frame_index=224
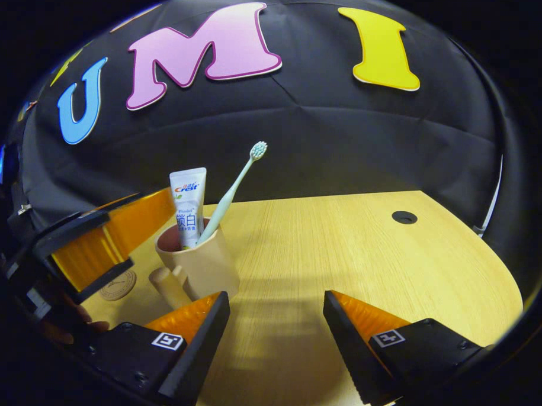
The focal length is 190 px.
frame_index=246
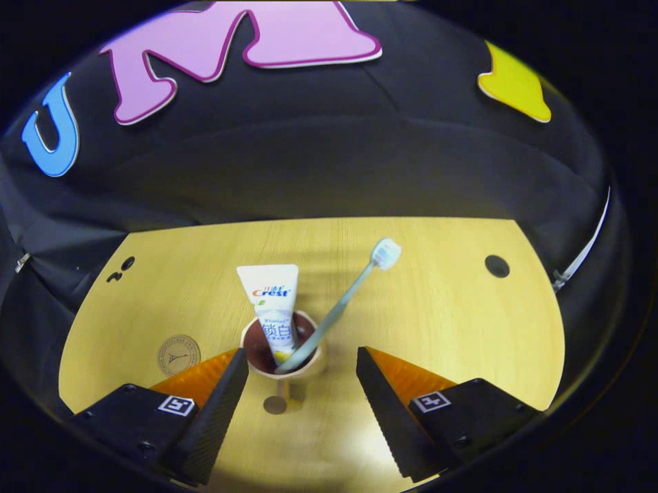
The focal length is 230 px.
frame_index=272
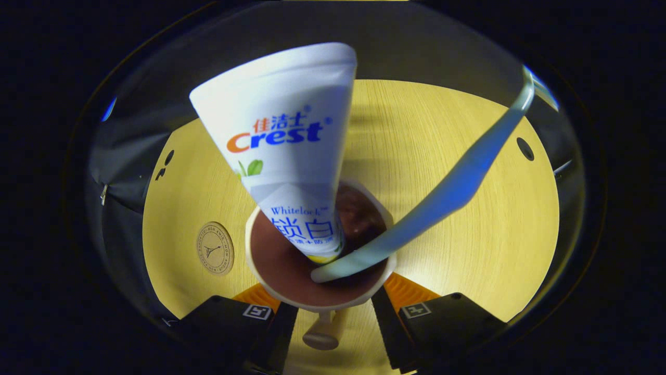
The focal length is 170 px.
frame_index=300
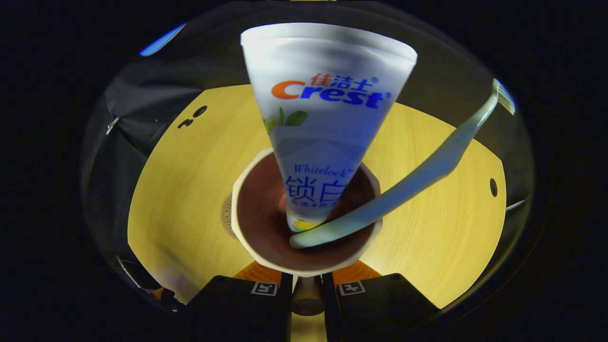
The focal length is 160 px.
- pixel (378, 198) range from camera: 6.8 centimetres
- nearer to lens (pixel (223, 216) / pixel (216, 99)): Pixel (223, 216)
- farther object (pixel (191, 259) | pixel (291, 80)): Pixel (191, 259)
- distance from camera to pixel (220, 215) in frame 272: 20.2 centimetres
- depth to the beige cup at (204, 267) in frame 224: 16.7 centimetres
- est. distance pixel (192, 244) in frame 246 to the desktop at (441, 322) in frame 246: 52.9 centimetres
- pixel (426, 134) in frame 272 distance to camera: 18.7 centimetres
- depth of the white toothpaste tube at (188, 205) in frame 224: 19.8 centimetres
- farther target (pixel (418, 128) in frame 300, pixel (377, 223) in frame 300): Pixel (418, 128) in frame 300
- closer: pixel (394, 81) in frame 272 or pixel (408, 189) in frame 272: Pixel (408, 189) in frame 272
